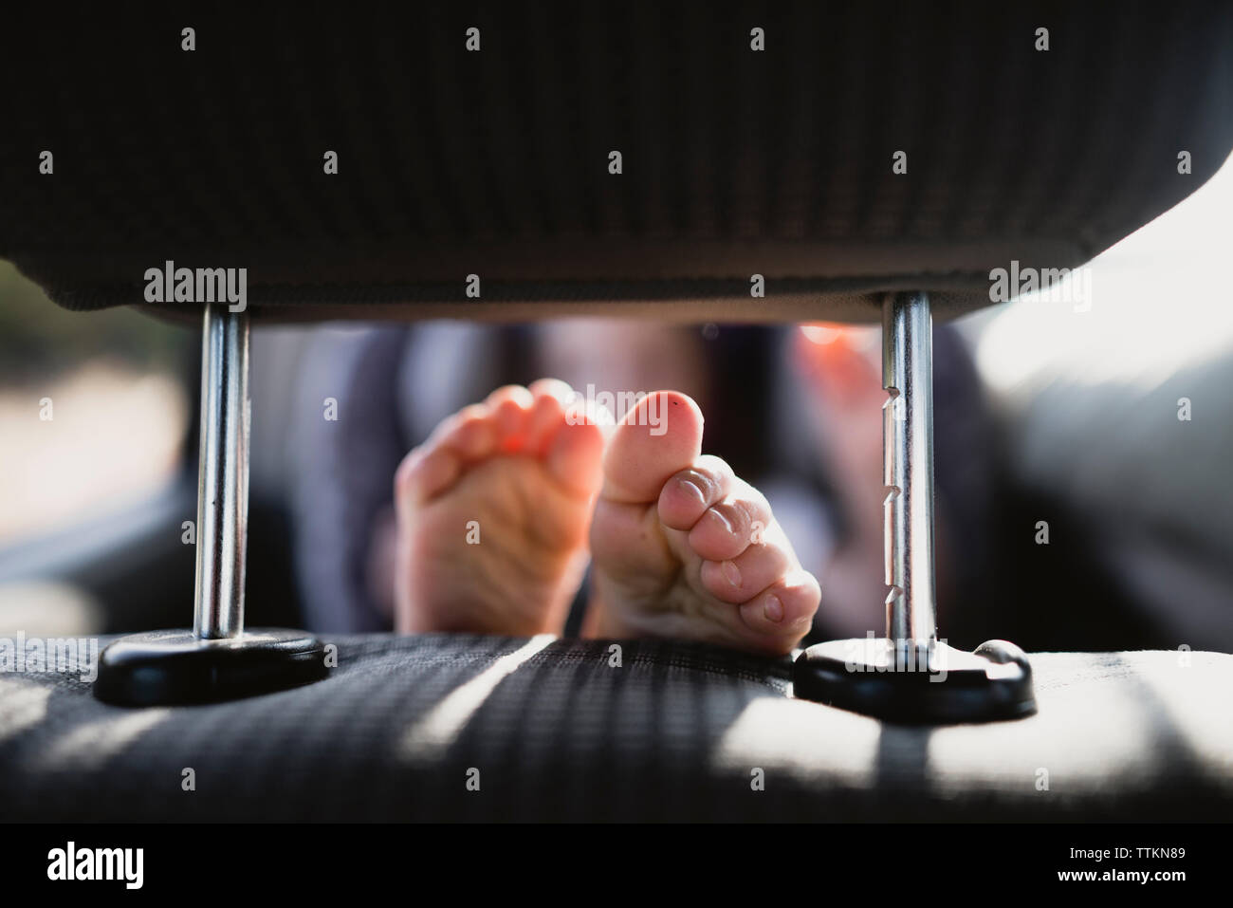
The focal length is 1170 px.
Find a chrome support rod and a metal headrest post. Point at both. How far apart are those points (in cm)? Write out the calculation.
Chrome support rod: pixel (909, 468), depth ≈ 28.4 cm
Metal headrest post: pixel (911, 596), depth ≈ 28.2 cm
Gap in the image plane ≈ 3.1 cm
Depth gap = 28.4 - 28.2 = 0.2 cm
Distance = √(gap in the image plane² + depth gap²) = √(3.1² + 0.2²) = 3.1 cm
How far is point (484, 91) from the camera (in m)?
0.226
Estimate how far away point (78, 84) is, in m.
0.229
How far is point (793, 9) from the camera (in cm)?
21.6
